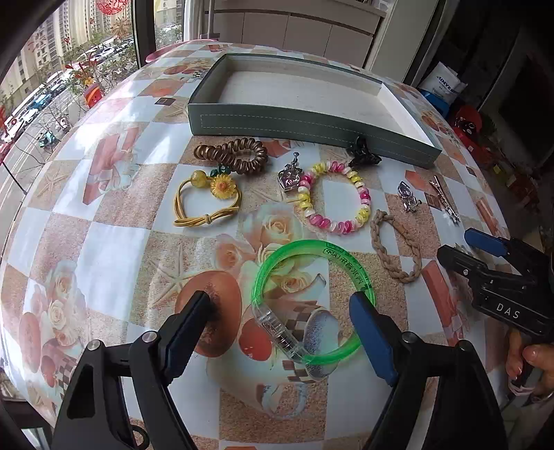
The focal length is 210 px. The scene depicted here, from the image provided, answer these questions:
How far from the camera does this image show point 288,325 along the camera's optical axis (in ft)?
0.394

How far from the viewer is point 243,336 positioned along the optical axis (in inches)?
4.45

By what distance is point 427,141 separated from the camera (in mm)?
216

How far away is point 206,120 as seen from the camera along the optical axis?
0.169m

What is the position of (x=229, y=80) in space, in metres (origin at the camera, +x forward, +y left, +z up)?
(0.254, 0.076, 0.237)

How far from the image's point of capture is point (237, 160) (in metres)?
0.156

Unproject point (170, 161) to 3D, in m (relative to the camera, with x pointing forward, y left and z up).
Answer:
(0.164, 0.097, 0.067)

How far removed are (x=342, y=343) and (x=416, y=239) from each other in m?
0.117

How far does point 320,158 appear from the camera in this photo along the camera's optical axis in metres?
0.192

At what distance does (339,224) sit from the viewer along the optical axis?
15.1 centimetres

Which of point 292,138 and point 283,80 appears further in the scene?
point 283,80

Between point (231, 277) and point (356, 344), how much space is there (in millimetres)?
85

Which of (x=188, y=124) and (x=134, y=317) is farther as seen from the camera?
(x=188, y=124)

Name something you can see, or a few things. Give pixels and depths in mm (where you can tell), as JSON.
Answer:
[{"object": "pink-yellow spiral band", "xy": [334, 197]}, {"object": "empty grey-green tray", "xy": [311, 125], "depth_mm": 179}, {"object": "green translucent bangle", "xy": [313, 301]}, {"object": "table", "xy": [114, 215], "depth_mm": 132}]

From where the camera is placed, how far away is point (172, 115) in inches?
7.74

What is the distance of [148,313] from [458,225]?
1.021 feet

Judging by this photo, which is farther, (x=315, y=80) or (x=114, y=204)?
(x=315, y=80)

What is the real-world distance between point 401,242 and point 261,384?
15.2 centimetres
